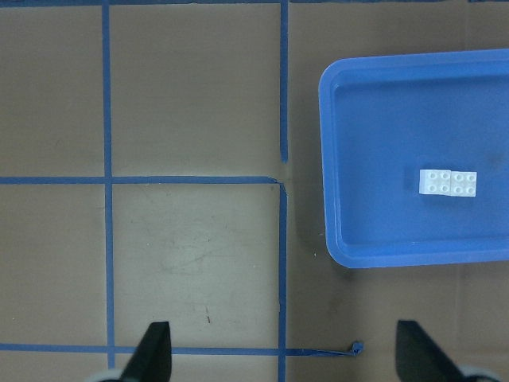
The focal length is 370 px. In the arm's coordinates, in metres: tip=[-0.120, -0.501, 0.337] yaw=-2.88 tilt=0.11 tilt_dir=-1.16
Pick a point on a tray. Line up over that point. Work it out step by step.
Tray: pixel (381, 118)
Going straight down, the gripper lands at: (272, 232)
Gap right in the image ≈ 0.148 m
Gap up in the image ≈ 0.149 m
Image right, in the arm's axes = (cos(yaw), sin(yaw)) = (cos(-2.88), sin(-2.88)) = (-0.966, -0.259)
Image up, in the arm's axes = (-sin(yaw), cos(yaw)) = (0.259, -0.966)
Move = gap right * image right + gap up * image up = 0.148 * (-0.966, -0.259) + 0.149 * (0.259, -0.966) = (-0.104, -0.182) m
Goal = tip + move = (-0.120, -0.501) + (-0.104, -0.182) = (-0.224, -0.683) m
Length of the move = sqrt((-0.104)^2 + (-0.182)^2) = 0.210 m
Lined up to begin with (within 0.02 m)? 0.210 >= 0.02, so no
